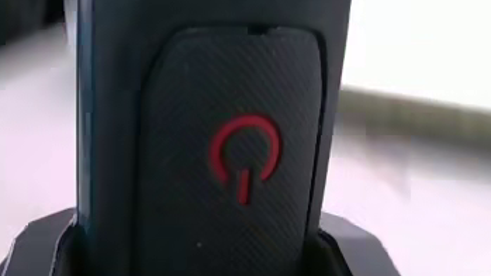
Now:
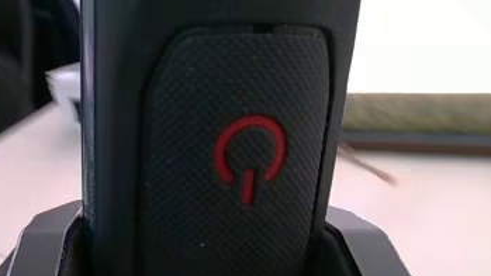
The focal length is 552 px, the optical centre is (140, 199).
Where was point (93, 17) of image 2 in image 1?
on the gripper
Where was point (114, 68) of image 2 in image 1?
on the gripper
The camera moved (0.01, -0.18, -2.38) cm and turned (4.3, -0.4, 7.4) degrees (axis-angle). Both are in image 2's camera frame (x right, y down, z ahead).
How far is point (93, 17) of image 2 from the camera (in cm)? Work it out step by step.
In image 1: it moves with the camera, so can't triangulate
Depth by eye ≈ 6.6 cm
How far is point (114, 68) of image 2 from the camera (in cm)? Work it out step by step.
In image 1: it moves with the camera, so can't triangulate
Depth by eye ≈ 6.6 cm
